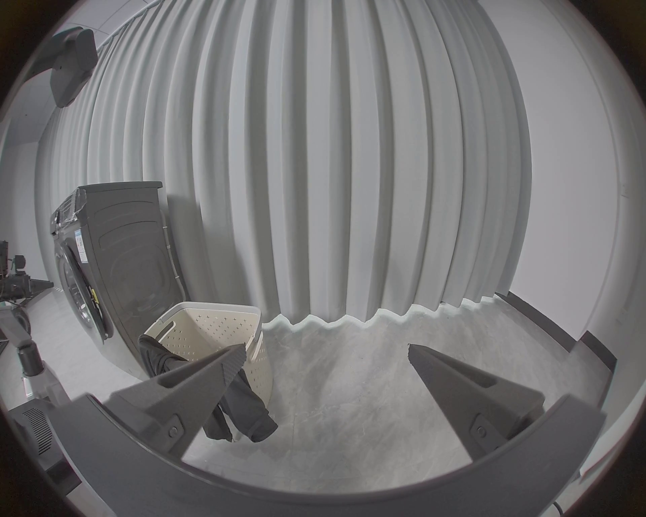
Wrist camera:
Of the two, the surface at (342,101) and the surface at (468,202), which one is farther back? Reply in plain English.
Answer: The farther one is the surface at (468,202).
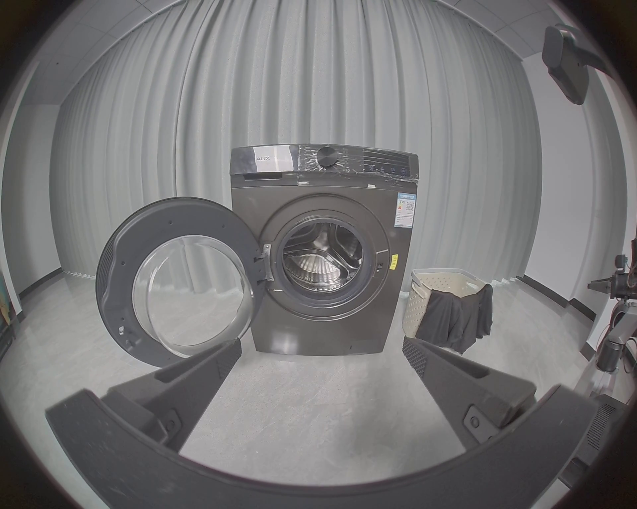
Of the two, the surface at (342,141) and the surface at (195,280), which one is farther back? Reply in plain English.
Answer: The farther one is the surface at (195,280).
